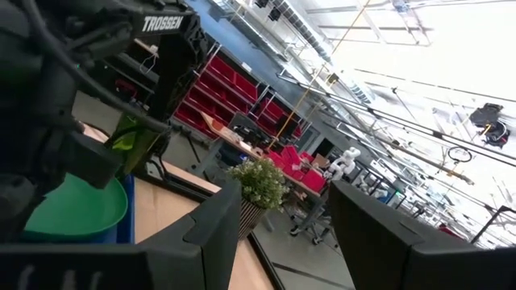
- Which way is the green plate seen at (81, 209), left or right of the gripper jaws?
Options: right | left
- left
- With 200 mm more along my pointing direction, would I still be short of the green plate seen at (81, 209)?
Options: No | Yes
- Yes
